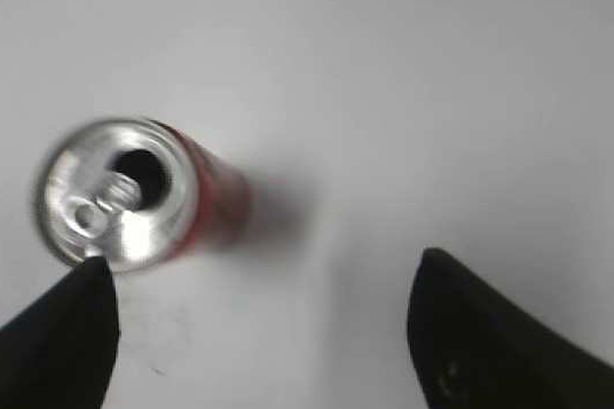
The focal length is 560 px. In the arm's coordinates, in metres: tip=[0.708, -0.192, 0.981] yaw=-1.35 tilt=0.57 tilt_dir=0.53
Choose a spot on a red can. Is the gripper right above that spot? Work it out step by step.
Red can: pixel (136, 197)
Going straight down, the gripper lands at: (325, 266)
Offset right in the image ~ -0.059 m
Offset up in the image ~ 0.030 m
Image right, in the arm's axes = (cos(yaw), sin(yaw)) = (cos(-1.35), sin(-1.35)) = (0.219, -0.976)
Image up, in the arm's axes = (-sin(yaw), cos(yaw)) = (0.976, 0.219)
Move = offset right * image right + offset up * image up = -0.059 * (0.219, -0.976) + 0.030 * (0.976, 0.219) = (0.016, 0.064) m
New position = tip + move = (0.708, -0.192) + (0.016, 0.064) = (0.724, -0.128) m
Distance to move = sqrt(0.016**2 + 0.064**2) = 0.066 m
Lined up (within 0.02 m)? 0.066 >= 0.02, so no
